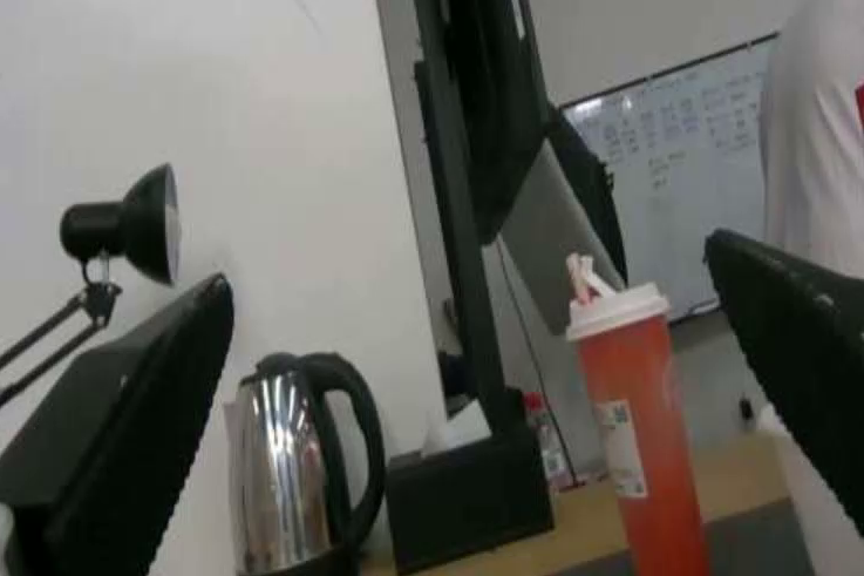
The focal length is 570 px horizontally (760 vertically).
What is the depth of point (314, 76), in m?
0.91
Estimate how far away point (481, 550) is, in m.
0.72
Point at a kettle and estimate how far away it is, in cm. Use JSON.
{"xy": [299, 532], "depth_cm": 72.4}
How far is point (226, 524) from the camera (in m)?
0.87
